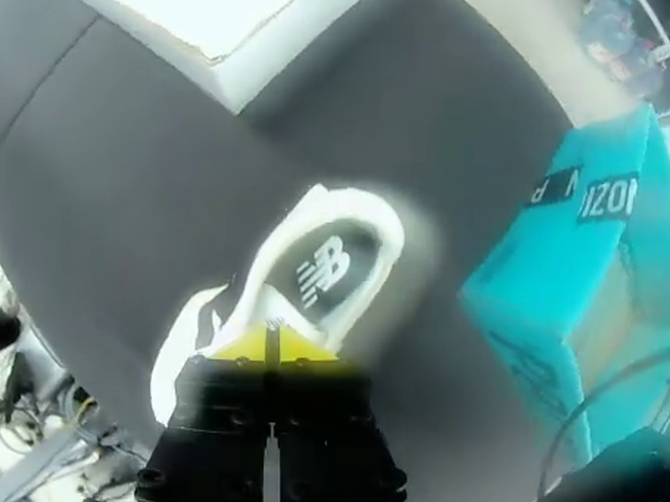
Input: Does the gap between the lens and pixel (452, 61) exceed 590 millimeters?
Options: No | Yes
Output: No
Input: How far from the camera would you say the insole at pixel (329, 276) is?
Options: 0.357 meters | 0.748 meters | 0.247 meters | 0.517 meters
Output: 0.247 meters
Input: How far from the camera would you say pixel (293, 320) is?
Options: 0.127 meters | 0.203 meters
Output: 0.203 meters
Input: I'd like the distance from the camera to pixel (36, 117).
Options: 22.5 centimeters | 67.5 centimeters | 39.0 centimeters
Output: 22.5 centimeters
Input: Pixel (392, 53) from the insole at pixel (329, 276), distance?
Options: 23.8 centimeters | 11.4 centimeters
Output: 23.8 centimeters
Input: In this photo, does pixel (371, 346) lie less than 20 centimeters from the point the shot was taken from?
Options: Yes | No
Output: No
